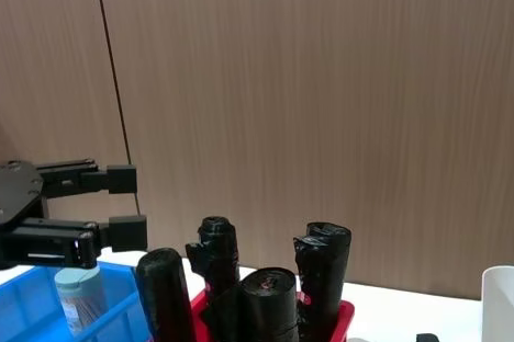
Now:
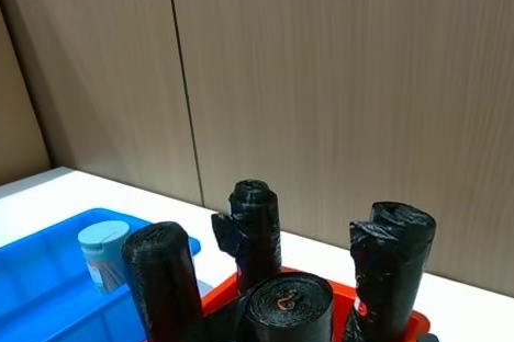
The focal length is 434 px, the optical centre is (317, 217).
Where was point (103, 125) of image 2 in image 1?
hidden
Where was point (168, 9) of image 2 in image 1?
[110, 83]
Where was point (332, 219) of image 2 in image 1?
[265, 248]
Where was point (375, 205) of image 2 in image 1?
[309, 225]
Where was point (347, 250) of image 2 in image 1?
hidden
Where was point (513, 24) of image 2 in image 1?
[386, 96]
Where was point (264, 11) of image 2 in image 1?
[199, 86]
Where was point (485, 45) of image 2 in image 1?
[369, 110]
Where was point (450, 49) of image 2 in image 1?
[346, 113]
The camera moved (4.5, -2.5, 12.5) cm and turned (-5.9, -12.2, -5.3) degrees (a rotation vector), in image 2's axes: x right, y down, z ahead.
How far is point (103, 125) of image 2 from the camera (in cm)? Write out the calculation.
Match in image 1: hidden, so can't triangulate
Depth ≈ 74.3 cm
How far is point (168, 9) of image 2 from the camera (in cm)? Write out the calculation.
Match in image 1: (110, 83)
Lens distortion: small
Corrected for the turn = (110, 83) rotated by (5.9, 12.2, 5.3) degrees = (223, 30)
Parallax in x = 223 − 168 = 55 px
Pixels from centre = 223 − 317 = -94 px
Depth = (focal length × move right − pixels from centre × move ahead) ÷ parallax = (434 × 4.5 − (-94) × 12.5) ÷ 55 = (1953 − (-1175)) ÷ 55 = 3128 ÷ 55 = 56.9 cm
